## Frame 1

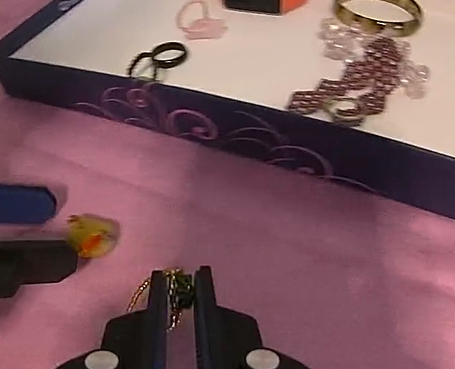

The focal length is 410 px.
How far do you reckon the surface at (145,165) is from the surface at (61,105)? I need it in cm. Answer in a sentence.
The distance from the surface at (145,165) to the surface at (61,105) is 7.2 centimeters.

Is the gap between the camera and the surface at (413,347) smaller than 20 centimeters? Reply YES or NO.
YES

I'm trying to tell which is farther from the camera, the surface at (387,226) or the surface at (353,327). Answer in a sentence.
In this photo, of the surface at (387,226) and the surface at (353,327), the more distant one is the surface at (387,226).

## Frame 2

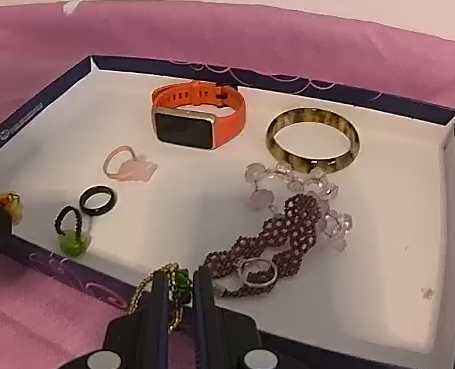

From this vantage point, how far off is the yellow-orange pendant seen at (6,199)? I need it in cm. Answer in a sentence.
In this image, the depth of the yellow-orange pendant seen at (6,199) is roughly 14.4 centimeters.

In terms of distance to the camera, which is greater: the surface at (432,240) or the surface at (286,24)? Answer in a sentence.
Out of the surface at (432,240) and the surface at (286,24), the one further from the camera is the surface at (286,24).

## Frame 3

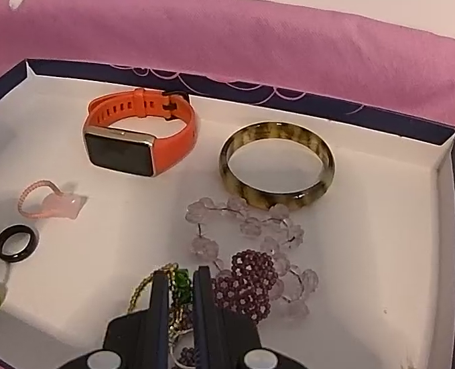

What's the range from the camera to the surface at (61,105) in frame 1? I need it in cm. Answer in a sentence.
The surface at (61,105) in frame 1 appears at a camera distance of 20.9 centimeters.

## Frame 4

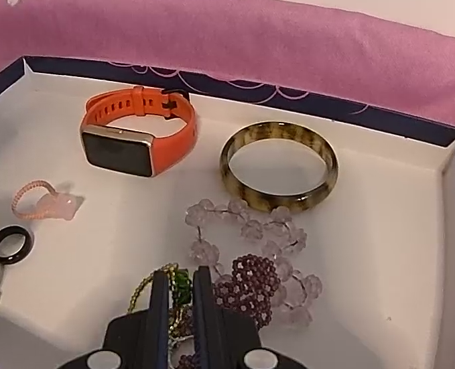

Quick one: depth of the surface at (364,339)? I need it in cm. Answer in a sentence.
Along the camera's viewing axis, the surface at (364,339) is 15.0 centimeters out.

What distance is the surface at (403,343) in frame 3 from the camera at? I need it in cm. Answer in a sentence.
From the lens, the surface at (403,343) in frame 3 is about 15.1 centimeters away.

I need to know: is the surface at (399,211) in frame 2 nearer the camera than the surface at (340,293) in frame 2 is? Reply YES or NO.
NO

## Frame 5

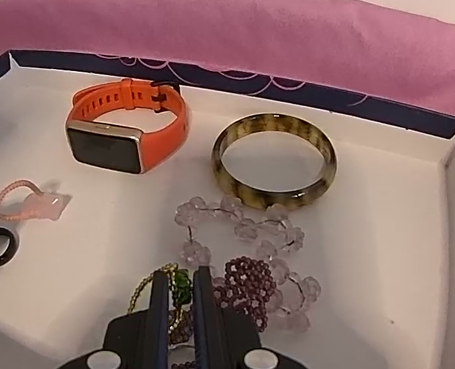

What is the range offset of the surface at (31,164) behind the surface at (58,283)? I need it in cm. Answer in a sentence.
Subtracting the depth of the surface at (58,283) from that of the surface at (31,164) gives 5.0 centimeters.

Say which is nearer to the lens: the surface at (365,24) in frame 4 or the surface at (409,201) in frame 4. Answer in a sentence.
When the surface at (365,24) in frame 4 and the surface at (409,201) in frame 4 are compared by distance to the camera, the closer is the surface at (409,201) in frame 4.

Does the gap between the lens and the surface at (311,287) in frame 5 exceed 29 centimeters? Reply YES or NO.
NO

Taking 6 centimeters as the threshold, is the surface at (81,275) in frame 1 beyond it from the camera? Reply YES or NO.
YES

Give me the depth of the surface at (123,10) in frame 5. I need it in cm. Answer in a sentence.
Measured from the camera, the surface at (123,10) in frame 5 is 30.4 centimeters away.

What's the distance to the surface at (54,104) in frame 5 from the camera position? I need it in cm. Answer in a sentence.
Seen from the camera, the surface at (54,104) in frame 5 lies at a depth of 24.8 centimeters.

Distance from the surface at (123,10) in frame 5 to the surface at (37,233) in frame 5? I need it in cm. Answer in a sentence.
A string stretched from the surface at (37,233) in frame 5 to the surface at (123,10) in frame 5 would measure 20.8 centimeters.

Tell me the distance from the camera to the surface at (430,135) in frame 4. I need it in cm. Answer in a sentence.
The range from the camera to the surface at (430,135) in frame 4 is 20.3 centimeters.

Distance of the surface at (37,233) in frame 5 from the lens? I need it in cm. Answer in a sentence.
In camera coordinates, the surface at (37,233) in frame 5 has a depth of 17.9 centimeters.

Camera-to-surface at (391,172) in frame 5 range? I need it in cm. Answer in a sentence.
From the lens, the surface at (391,172) in frame 5 is about 20.0 centimeters away.

